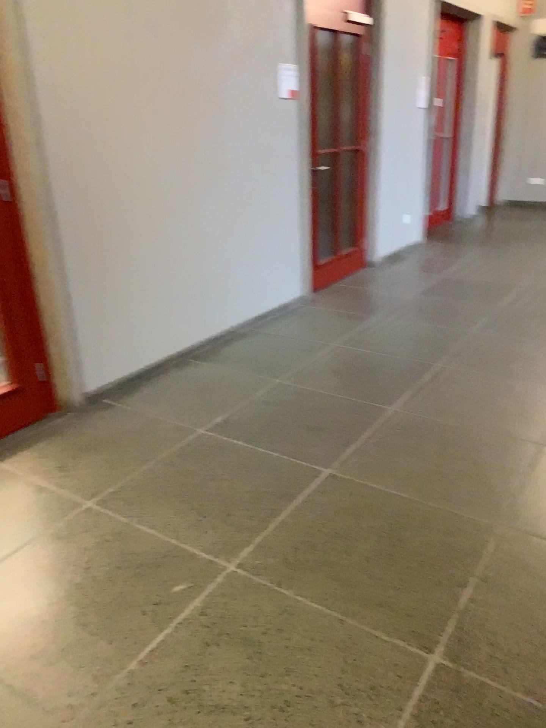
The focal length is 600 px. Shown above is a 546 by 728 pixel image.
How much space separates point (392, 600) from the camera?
5.97 feet

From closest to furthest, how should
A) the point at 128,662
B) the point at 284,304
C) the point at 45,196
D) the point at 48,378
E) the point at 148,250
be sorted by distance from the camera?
1. the point at 128,662
2. the point at 45,196
3. the point at 48,378
4. the point at 148,250
5. the point at 284,304

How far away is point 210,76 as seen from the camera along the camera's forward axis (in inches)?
144

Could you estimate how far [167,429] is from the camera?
9.45ft

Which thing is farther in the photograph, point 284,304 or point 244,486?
point 284,304

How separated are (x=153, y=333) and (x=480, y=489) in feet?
6.83

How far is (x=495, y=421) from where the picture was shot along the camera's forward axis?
2869 mm

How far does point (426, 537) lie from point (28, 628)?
130cm

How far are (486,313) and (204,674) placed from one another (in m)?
3.47

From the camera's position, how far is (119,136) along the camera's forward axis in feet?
10.3

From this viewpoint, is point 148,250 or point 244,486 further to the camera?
point 148,250

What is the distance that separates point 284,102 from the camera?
4410 millimetres

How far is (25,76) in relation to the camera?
2627 mm

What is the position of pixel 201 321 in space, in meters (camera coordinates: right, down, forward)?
(-0.46, -0.23, 3.98)

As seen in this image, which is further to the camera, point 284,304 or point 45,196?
point 284,304

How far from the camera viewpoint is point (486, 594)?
1.83m

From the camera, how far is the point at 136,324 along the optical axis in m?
3.48

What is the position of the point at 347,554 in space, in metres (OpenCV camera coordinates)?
(0.25, 0.66, 2.02)

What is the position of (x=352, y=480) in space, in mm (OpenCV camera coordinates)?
(326, 502, 2432)

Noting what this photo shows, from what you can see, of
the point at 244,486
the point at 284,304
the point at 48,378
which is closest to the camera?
the point at 244,486

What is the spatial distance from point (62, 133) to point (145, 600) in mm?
2142

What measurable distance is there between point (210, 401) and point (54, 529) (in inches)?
45.0

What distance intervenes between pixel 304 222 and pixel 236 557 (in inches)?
135
